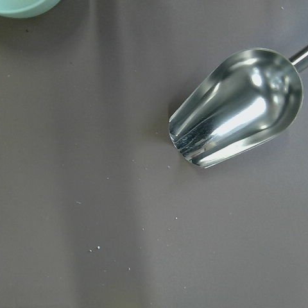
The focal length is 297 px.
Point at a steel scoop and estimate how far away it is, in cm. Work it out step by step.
Location: (236, 105)
Edges: (244, 51), (298, 111)
Span in pixels = √((298 − 244)² + (111 − 51)²) = 81 px
Real span ≈ 8.3 cm
Distance from the camera = focal length × real span / span in pixels = 297 × 8.3 / 81 = 30.4 cm
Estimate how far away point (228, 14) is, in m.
0.34
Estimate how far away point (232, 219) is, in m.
0.35
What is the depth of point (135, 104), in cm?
35.3
